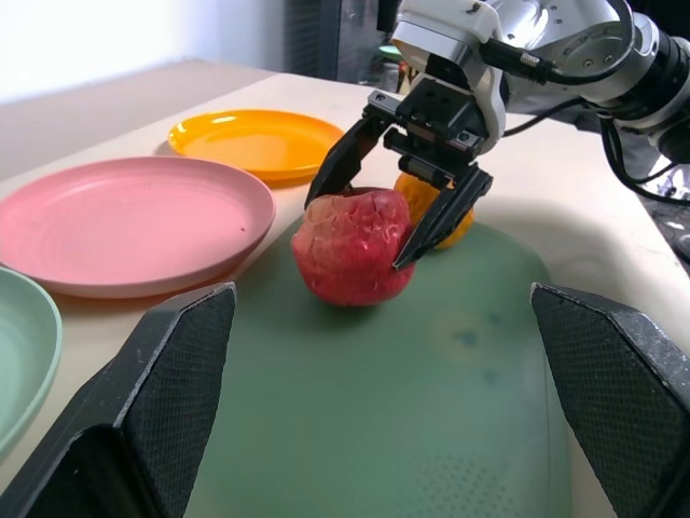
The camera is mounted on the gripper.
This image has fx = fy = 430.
The depth of the apple seen at [355, 246] is 9 inches.
Along the camera's viewing axis, the orange fruit seen at [414, 192] is 12 inches out.
The extra depth of the spot at [497, 496] over the spot at [624, 485] is 4 inches.
The camera is separated from the spot at [370, 298] by 9 inches.
In camera coordinates, the spot at [307, 250] has a depth of 10 inches.
The spot at [678, 286] has a depth from the camera of 13 inches.
Measured in 3D, the distance from the spot at [678, 286] to the spot at [280, 268] is 13 inches.
The distance of the spot at [624, 485] from the apple seen at [355, 246] is about 7 inches.
